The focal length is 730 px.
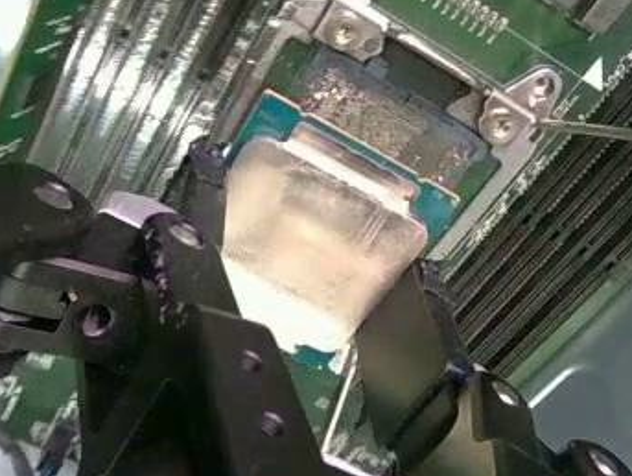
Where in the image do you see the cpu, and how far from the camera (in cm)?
[317,216], 14.4 cm

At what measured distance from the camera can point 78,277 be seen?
0.100 m

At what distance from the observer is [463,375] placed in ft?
0.411

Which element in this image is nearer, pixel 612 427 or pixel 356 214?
pixel 356 214

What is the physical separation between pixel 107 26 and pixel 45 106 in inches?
0.97

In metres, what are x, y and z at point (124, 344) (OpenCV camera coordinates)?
(-0.028, 0.016, 0.105)

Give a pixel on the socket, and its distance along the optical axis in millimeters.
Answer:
(400,96), 184 millimeters

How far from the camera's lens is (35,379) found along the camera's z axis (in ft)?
0.761

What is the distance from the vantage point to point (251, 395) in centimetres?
8.0

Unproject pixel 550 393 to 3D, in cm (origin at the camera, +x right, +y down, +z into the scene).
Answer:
(7.3, 4.9, 23.1)

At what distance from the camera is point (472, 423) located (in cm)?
11.1

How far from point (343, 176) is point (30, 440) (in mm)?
170

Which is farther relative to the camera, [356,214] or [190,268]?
[356,214]

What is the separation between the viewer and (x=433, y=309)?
13.9 centimetres

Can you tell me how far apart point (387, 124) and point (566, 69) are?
0.045 m

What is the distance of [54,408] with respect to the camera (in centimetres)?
23.9

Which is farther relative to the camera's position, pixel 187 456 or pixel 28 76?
pixel 28 76

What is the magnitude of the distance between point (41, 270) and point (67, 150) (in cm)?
10.0

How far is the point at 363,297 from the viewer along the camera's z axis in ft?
0.508
